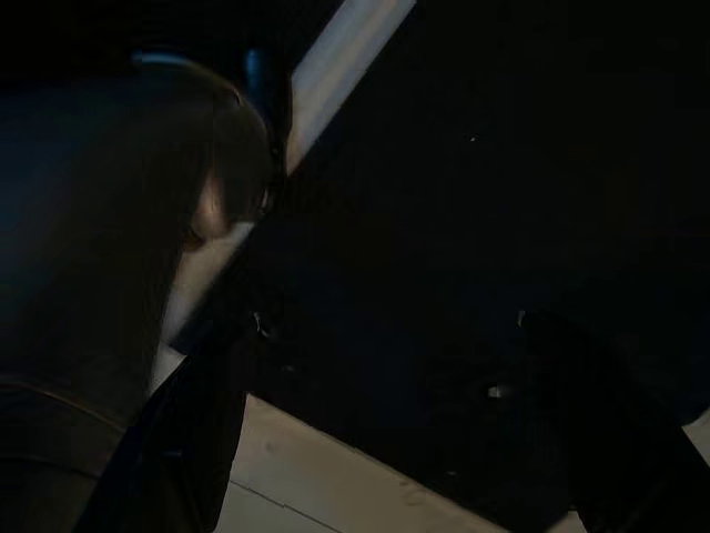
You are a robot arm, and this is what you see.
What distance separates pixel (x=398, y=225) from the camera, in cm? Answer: 60.7
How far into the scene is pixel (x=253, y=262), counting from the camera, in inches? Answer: 24.7
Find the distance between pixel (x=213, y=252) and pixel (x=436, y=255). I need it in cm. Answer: 30.5
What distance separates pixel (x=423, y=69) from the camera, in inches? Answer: 21.5
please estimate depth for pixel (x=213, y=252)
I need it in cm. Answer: 61.3
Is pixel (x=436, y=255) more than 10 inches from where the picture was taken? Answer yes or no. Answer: yes
